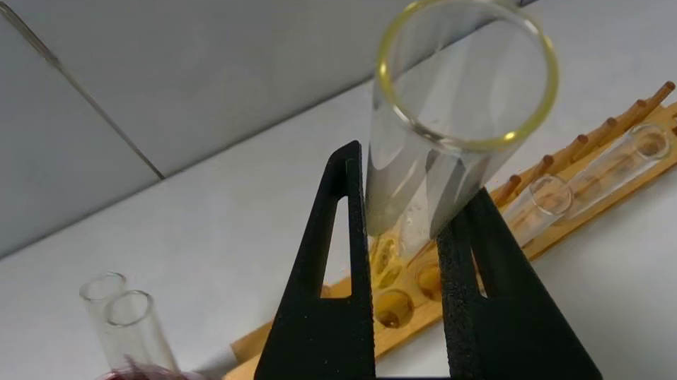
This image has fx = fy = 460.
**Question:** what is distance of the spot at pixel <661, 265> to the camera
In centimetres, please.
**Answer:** 34.9

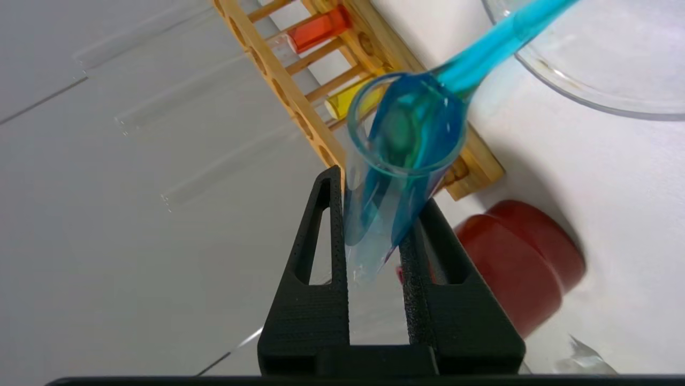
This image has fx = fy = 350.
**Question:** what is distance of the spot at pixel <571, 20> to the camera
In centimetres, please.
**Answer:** 13.2

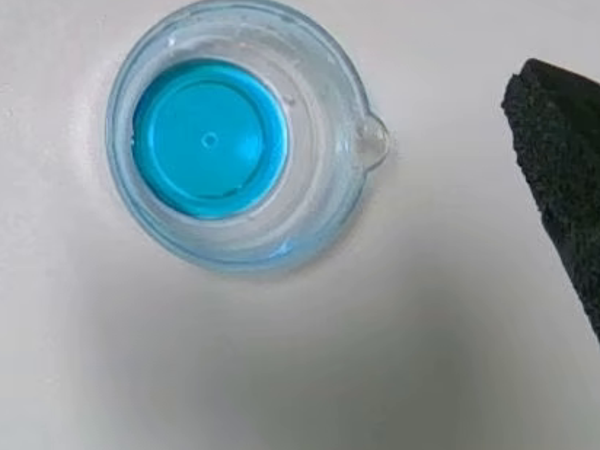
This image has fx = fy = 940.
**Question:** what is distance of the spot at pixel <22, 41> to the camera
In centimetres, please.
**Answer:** 31.7

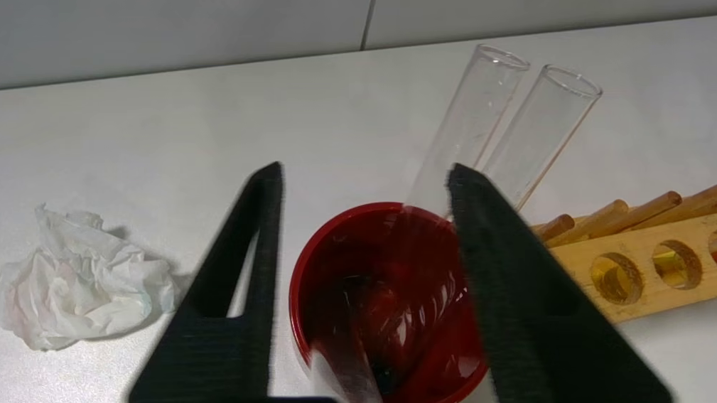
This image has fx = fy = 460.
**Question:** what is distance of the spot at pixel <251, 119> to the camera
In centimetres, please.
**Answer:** 30.6

